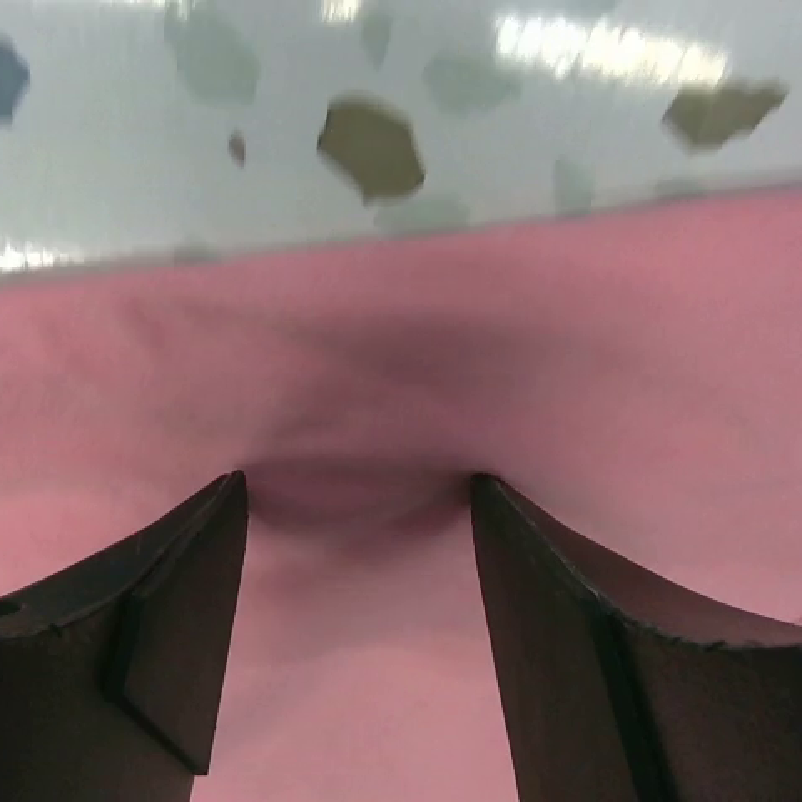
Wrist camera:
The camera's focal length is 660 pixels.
- am i left of the pink cloth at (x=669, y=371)
Return JSON.
- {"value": true}
